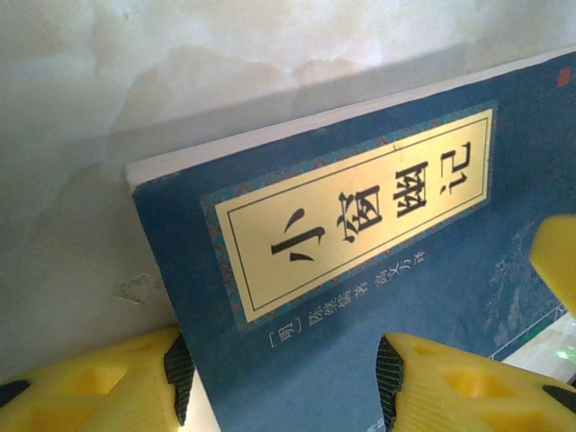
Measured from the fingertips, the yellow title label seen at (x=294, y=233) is 1.3 in away.
